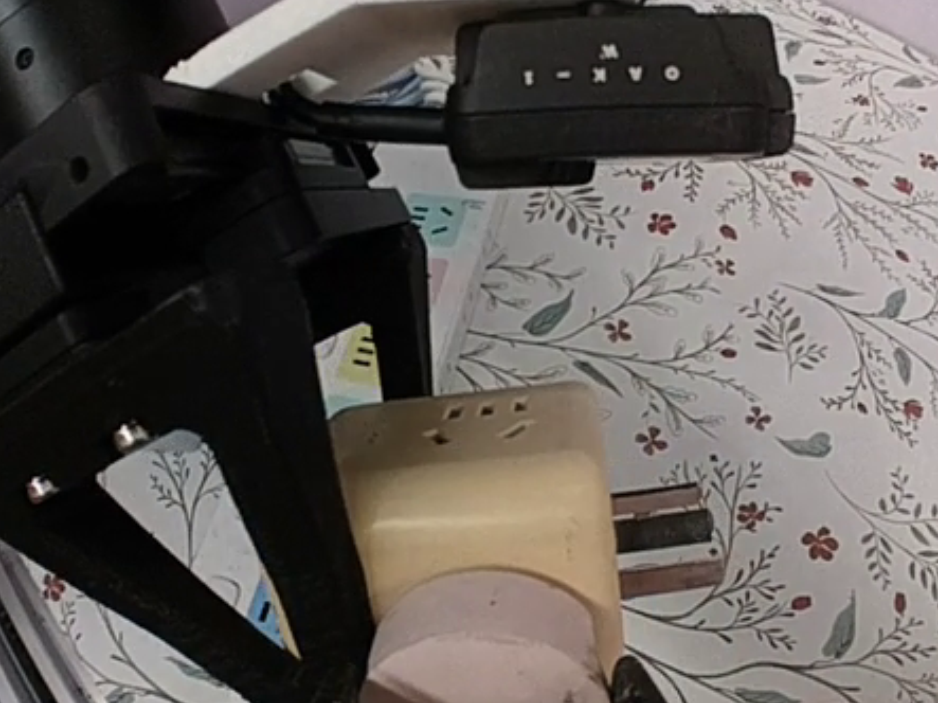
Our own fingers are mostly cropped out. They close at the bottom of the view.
How far is it, along the gripper's heading, from the fingertips to the cream cube socket at [485, 479]? Answer: 2.2 cm
you need to point at the cream cube socket at [485, 479] - up or down in your camera picture? Answer: Up
